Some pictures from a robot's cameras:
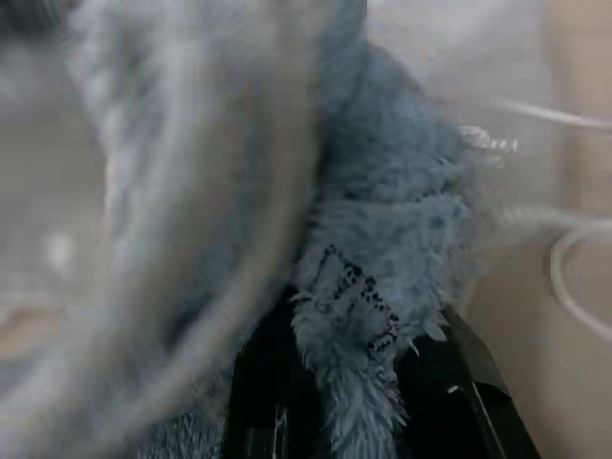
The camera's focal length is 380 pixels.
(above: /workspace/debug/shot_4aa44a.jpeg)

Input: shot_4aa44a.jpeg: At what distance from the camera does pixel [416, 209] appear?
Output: around 3 inches
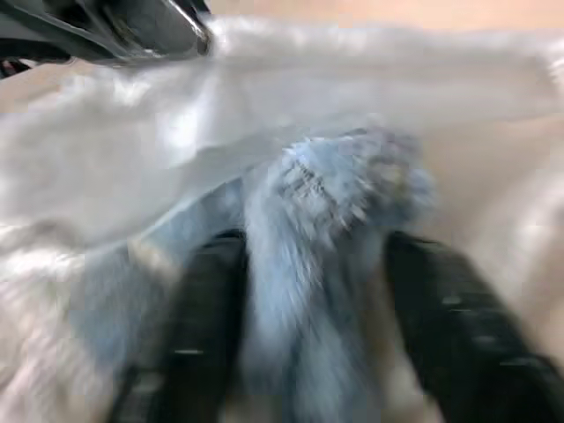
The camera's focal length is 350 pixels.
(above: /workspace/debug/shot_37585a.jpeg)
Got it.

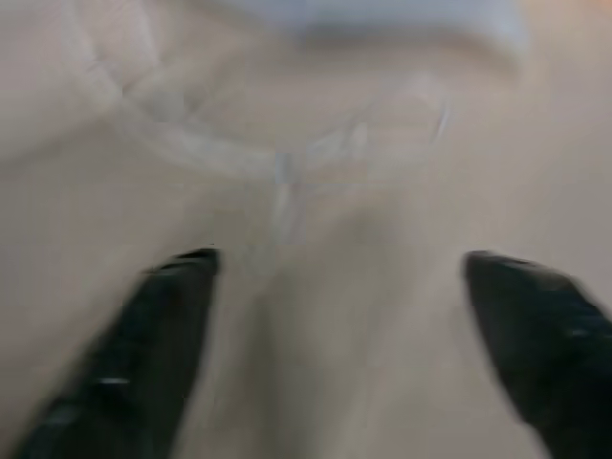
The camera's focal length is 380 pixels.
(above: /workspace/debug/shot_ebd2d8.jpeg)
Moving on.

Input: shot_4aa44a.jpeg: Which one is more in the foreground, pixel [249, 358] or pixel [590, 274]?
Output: pixel [249, 358]
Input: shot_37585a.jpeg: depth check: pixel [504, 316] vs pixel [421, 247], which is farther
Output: pixel [421, 247]
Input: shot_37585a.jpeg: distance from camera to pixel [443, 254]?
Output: around 3 inches
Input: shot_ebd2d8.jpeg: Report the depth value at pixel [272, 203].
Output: around 6 inches
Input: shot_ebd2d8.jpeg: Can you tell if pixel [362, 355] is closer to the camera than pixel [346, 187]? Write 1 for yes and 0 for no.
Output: 1
